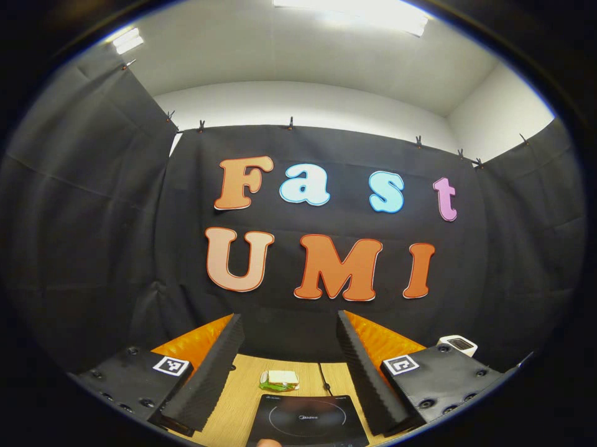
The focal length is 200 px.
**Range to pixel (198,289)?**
77 cm

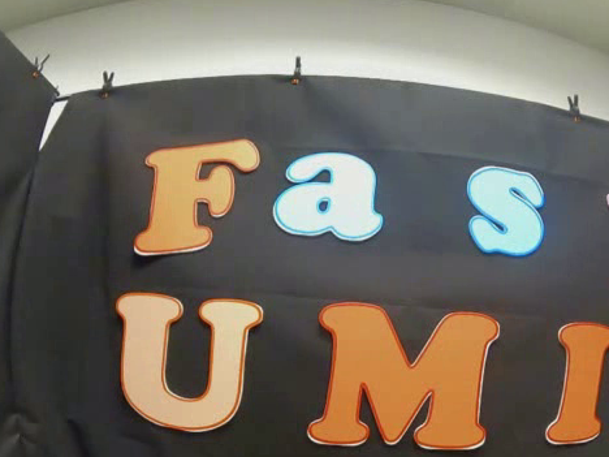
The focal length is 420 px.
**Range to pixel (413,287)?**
75 cm

